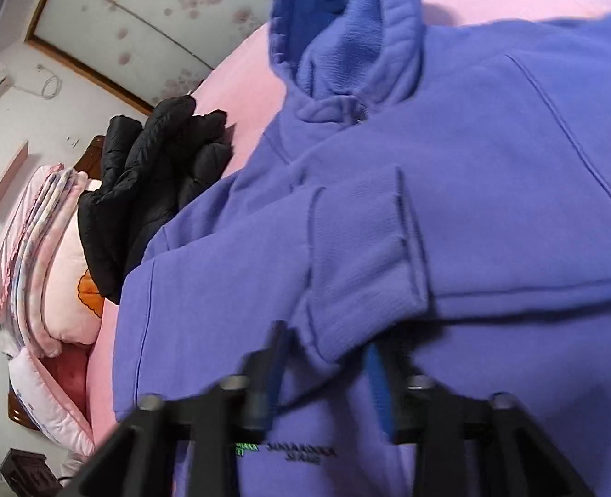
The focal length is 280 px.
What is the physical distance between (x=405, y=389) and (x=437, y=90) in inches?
7.14

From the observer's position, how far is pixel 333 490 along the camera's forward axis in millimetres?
99

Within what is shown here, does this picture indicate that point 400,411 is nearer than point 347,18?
Yes

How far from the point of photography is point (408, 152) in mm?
152

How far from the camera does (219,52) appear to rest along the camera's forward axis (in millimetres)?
1686

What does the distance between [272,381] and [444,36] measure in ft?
0.838

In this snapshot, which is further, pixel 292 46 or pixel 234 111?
pixel 234 111

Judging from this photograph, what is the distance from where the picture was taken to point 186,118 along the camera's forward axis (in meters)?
0.377

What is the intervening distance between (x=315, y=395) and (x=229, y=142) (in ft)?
1.304

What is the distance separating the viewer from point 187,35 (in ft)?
4.939

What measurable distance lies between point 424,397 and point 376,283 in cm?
5.5

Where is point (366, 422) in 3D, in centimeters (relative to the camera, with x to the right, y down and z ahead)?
(2.7, 8.1, 11.1)

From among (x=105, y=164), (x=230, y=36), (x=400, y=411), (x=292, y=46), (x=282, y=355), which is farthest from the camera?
(x=230, y=36)

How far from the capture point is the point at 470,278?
98mm

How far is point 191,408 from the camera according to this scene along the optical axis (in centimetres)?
7.1

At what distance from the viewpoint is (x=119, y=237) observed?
1.056 feet

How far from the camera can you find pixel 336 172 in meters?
0.189

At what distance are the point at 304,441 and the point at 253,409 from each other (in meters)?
0.078

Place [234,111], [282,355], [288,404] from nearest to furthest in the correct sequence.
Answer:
[282,355], [288,404], [234,111]

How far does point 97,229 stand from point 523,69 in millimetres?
456

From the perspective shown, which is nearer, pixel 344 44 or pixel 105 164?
pixel 344 44

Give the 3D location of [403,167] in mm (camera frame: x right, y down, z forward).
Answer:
(55, -46, 148)

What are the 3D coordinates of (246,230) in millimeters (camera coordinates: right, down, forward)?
(-41, -12, 192)
